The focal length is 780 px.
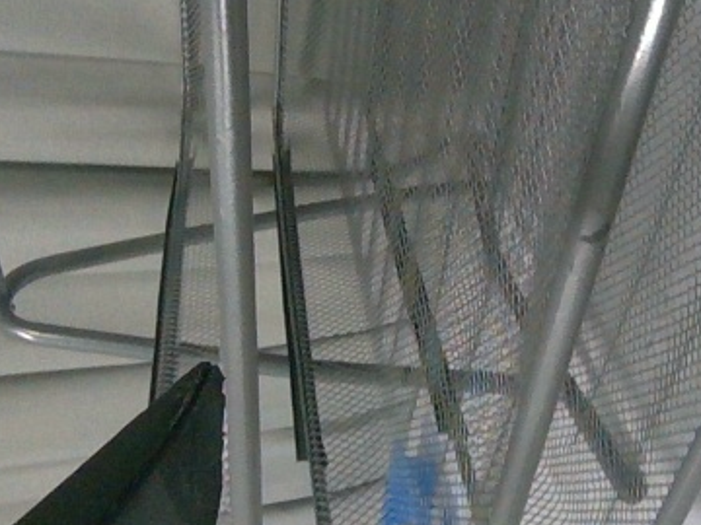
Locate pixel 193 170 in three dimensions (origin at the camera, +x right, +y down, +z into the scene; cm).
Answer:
(-8.5, -5.1, 43.5)

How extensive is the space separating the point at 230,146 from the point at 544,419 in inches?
2.97

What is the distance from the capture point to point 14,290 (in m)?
0.373

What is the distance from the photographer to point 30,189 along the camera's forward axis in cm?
48.9

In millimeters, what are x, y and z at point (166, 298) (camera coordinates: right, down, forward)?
(-80, 15, 355)

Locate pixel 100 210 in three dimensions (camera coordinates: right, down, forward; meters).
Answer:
(-0.155, -0.033, 0.504)

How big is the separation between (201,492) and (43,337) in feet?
0.922

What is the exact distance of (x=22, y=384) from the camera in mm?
600

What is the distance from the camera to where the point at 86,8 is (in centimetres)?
42.6

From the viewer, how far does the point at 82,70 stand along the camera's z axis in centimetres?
44.9

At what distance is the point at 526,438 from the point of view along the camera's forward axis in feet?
0.482

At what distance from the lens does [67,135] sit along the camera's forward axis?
0.470 meters

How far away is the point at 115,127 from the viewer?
47.2 centimetres

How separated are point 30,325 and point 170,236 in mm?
72

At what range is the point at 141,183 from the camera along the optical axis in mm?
502
